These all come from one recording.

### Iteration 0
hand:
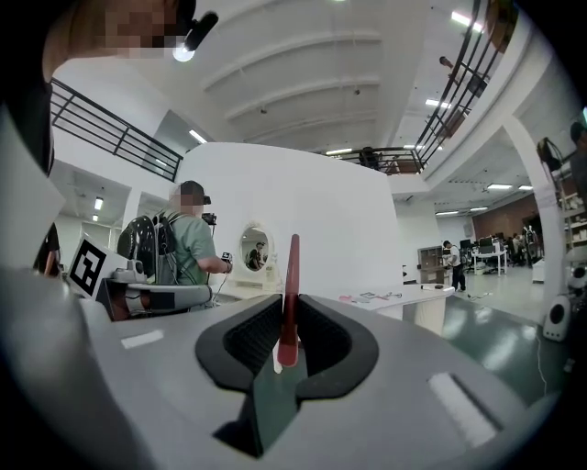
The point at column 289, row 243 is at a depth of 1.7 m.
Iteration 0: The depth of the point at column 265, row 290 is 1.5 m.

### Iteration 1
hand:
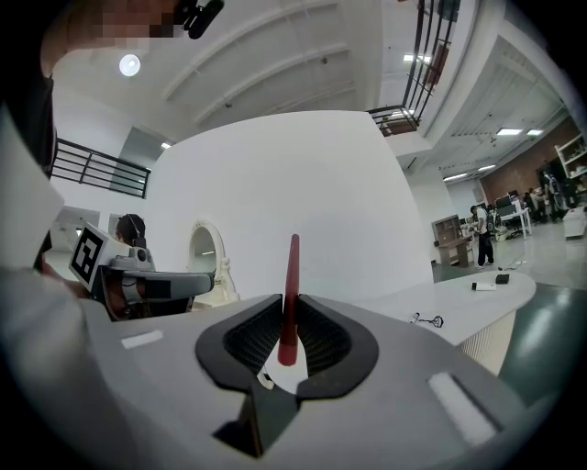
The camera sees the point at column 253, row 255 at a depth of 1.0 m.
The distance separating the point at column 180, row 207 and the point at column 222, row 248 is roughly 1.0 m.
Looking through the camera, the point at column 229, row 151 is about 1.3 m away.
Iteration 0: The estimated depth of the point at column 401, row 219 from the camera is 3.8 m.

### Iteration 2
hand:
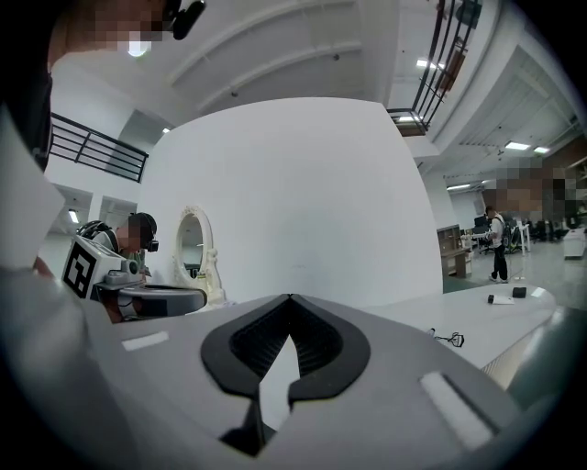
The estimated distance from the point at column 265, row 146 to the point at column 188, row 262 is 1.2 m.
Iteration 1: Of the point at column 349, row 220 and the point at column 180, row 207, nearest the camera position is the point at column 349, row 220.
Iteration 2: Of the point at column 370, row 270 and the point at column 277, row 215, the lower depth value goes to the point at column 370, row 270.
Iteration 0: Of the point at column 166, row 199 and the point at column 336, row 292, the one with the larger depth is the point at column 166, row 199.
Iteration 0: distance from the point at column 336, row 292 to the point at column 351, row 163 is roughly 1.6 m
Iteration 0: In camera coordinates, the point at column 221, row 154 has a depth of 2.3 m.
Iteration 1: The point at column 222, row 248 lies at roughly 1.1 m from the camera.
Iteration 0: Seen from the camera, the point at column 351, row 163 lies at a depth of 1.6 m.
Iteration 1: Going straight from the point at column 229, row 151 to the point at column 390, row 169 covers 1.5 m.
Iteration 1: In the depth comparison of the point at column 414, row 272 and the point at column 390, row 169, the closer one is the point at column 414, row 272.
